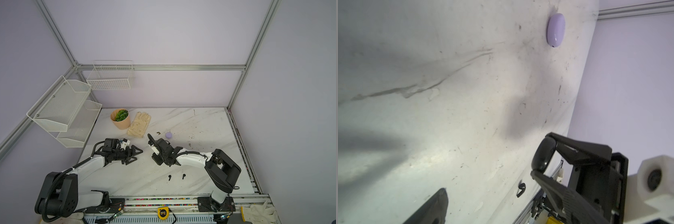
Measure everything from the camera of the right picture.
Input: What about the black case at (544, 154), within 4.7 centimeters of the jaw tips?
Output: no
